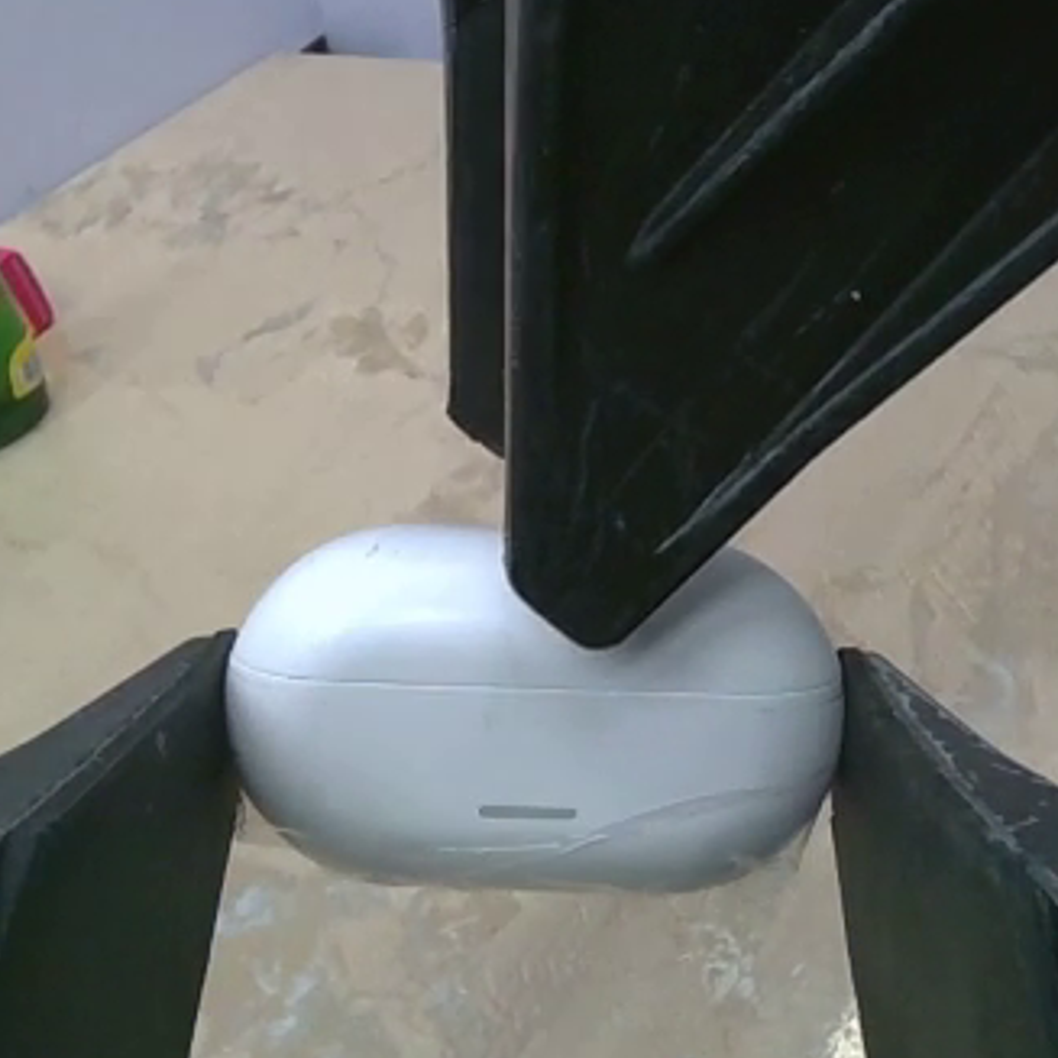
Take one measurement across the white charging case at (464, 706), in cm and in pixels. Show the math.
Actual size ≈ 6.4 cm
Endpoints: (226, 695), (840, 724)
Apparent size = √((840 − 226)² + (724 − 695)²) = 615 px
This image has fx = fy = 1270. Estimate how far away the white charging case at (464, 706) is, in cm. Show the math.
Depth = focal length × actual size / apparent size = 1270 × 6.4 / 615 = 13.2 cm
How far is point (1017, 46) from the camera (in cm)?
9.9
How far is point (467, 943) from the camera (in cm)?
32.6
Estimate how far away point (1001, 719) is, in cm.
35.3
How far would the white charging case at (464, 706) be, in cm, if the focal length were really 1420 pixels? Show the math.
Depth = focal length × actual size / apparent size = 1420 × 6.4 / 615 = 14.8 cm
